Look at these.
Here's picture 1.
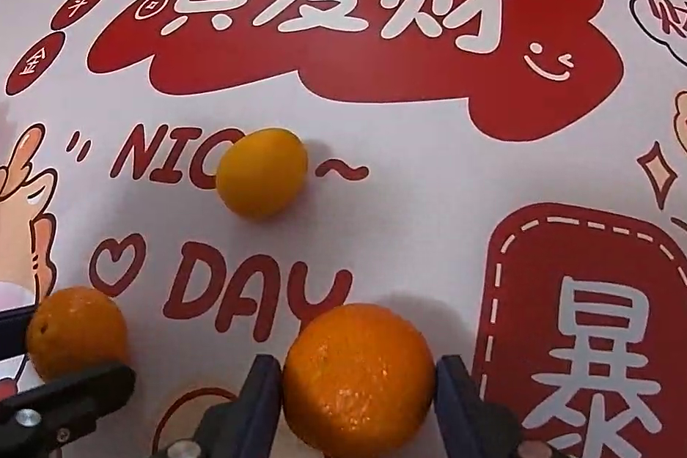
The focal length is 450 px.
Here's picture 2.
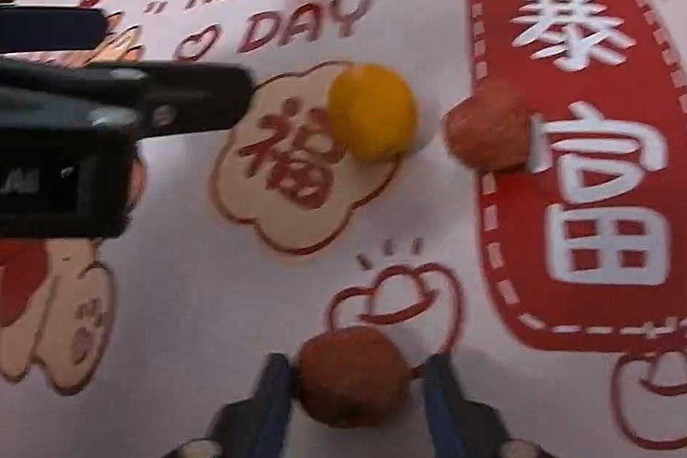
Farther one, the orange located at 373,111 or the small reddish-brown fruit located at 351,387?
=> The orange
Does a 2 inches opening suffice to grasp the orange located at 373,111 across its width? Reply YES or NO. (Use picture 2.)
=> YES
